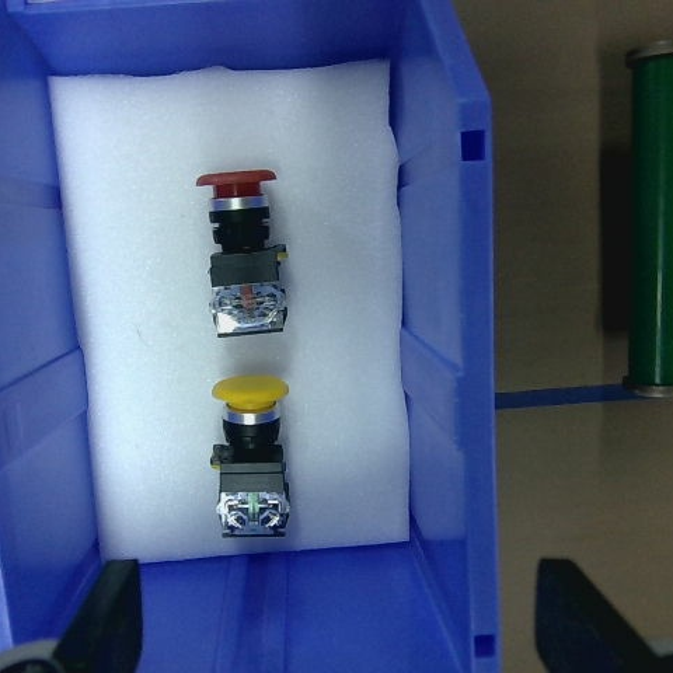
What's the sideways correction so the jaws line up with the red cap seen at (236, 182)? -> left: 40 millimetres
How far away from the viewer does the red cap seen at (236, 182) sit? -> 300 millimetres
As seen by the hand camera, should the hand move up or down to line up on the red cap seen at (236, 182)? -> up
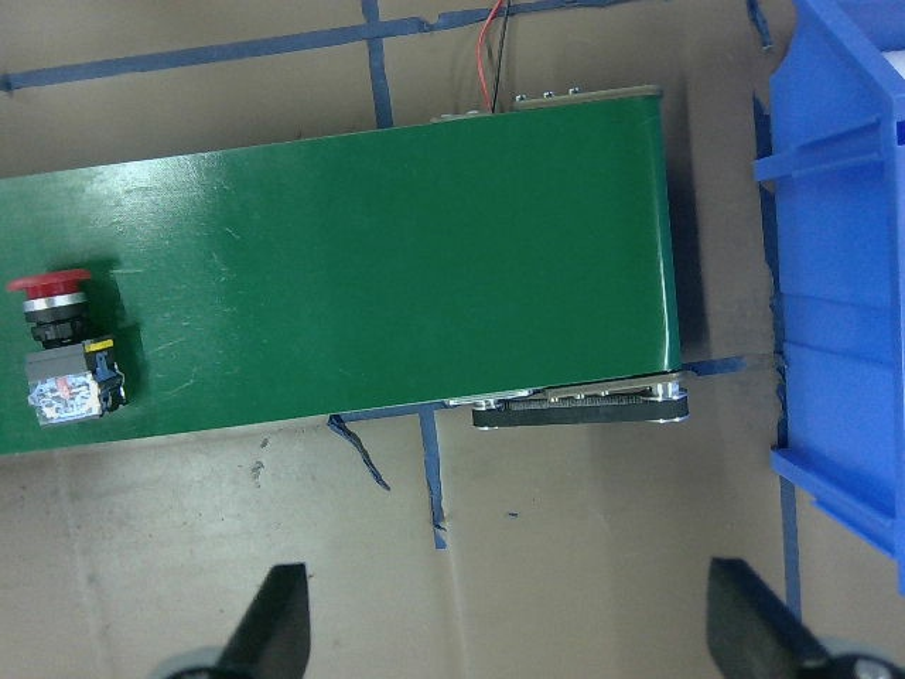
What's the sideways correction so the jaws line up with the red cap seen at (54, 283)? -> left: 225 millimetres
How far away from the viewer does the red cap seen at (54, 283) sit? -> 348 millimetres
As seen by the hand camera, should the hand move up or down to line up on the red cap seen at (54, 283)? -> up
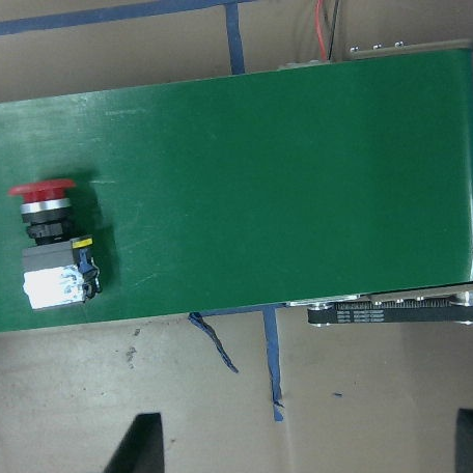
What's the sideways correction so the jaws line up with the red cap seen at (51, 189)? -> left: 153 millimetres
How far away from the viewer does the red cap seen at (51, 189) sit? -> 310 millimetres
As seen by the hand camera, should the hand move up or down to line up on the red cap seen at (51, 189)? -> up
